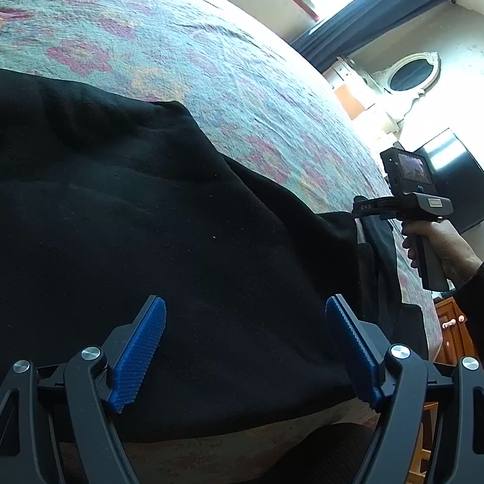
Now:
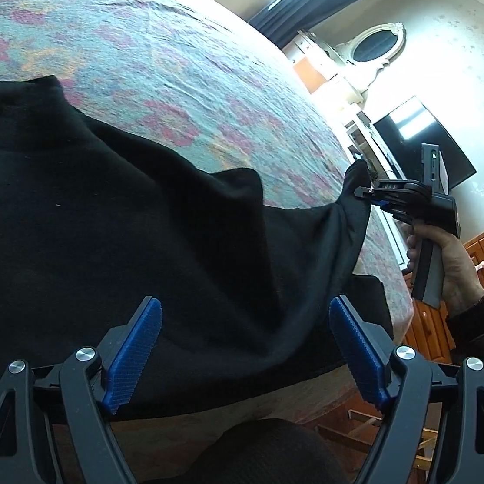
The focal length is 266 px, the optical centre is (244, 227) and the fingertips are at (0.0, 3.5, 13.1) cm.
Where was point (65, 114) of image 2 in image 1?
[204, 147]
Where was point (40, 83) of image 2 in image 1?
[169, 109]
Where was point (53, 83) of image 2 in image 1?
[183, 111]
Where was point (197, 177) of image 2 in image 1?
[312, 218]
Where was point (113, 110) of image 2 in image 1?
[225, 143]
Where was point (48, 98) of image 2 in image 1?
[183, 127]
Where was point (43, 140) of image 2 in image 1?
[188, 170]
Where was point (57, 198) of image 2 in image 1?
[212, 230]
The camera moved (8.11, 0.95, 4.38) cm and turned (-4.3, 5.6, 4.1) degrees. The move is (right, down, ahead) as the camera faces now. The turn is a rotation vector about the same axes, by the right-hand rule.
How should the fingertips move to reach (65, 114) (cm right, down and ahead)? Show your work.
Same point in image 1: (204, 147)
Lens distortion: too large to triangulate
Estimated depth ≈ 16.4 cm
Right of the camera ≈ -14.5 cm
Down from the camera ≈ -9.1 cm
From the fingertips = (right, down, depth) − fingertips = (-14.5, -9.1, 16.4) − (0.0, 3.5, 13.1) = (-14.5, -12.6, 3.3) cm
Is that point where the fingertips would close? no
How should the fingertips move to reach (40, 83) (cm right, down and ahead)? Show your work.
Same point in image 1: (169, 109)
Lens distortion: too large to triangulate
Estimated depth ≈ 15.1 cm
Right of the camera ≈ -17.5 cm
Down from the camera ≈ -12.3 cm
From the fingertips = (right, down, depth) − fingertips = (-17.5, -12.3, 15.1) − (0.0, 3.5, 13.1) = (-17.5, -15.8, 2.0) cm
Is that point where the fingertips would close? no
